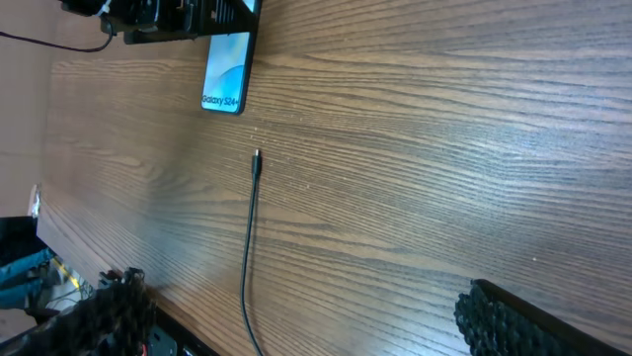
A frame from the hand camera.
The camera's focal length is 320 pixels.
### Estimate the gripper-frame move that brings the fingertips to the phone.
Estimate: 100 mm to the left, 51 mm up and 340 mm forward.

